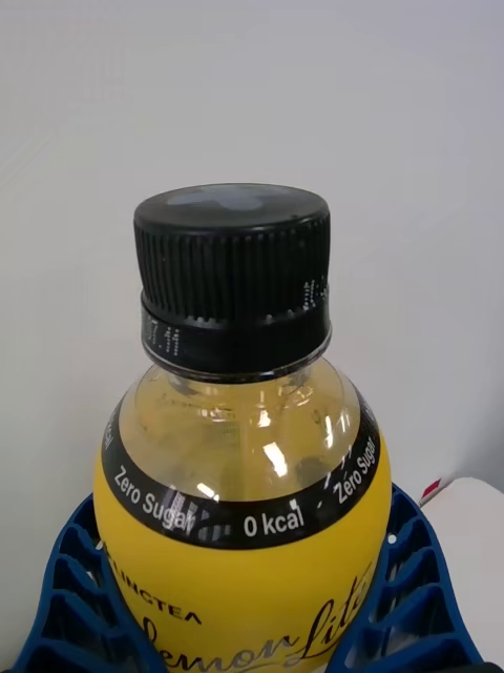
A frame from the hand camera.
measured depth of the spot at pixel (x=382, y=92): 287mm
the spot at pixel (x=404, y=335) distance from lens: 388mm
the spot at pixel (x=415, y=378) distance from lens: 425mm
